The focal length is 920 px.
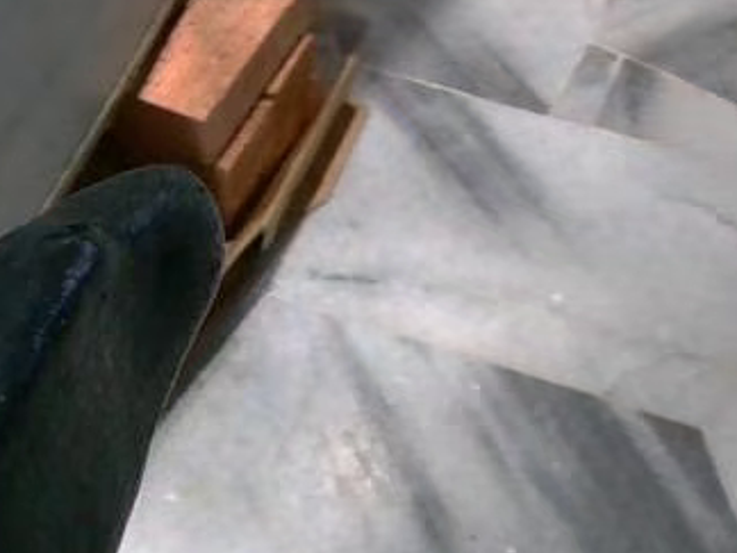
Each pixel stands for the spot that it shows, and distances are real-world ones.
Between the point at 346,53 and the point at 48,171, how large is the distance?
0.478 m

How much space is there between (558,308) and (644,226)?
0.142m

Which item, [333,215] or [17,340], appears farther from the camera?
[333,215]

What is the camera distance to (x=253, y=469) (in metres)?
0.844

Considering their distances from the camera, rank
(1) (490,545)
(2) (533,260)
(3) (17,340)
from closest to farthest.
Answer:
(3) (17,340), (1) (490,545), (2) (533,260)

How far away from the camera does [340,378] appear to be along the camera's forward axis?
0.884m

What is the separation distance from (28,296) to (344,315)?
0.844 meters

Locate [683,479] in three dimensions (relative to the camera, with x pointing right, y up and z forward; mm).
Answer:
(285, -182, 842)

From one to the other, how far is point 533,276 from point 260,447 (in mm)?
315

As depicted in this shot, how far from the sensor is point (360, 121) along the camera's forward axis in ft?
3.382

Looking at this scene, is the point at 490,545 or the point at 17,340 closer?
the point at 17,340

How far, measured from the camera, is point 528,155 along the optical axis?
3.313 ft

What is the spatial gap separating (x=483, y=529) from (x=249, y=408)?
0.771 ft

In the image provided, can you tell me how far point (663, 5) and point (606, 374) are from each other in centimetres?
53.1

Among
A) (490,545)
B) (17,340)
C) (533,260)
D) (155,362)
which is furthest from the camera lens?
(533,260)

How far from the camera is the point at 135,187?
95mm

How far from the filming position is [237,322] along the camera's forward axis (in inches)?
35.87

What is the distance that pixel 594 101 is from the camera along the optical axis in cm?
105.2

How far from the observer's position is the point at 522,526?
82.2 centimetres

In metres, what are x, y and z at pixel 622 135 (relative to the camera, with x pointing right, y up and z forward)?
(0.290, 0.161, 1.027)

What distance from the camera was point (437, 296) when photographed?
0.924 metres

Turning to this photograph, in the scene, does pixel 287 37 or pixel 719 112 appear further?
pixel 719 112

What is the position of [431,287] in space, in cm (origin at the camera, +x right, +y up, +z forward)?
(6.3, -1.0, 92.9)
